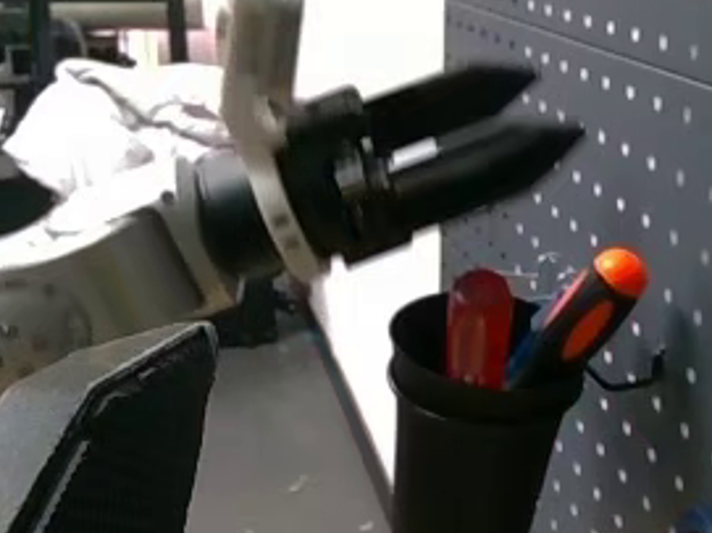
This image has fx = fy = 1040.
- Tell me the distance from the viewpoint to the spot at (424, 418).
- 41.4 centimetres
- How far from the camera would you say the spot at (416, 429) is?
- 42.1 centimetres
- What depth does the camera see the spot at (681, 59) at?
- 40.4 centimetres
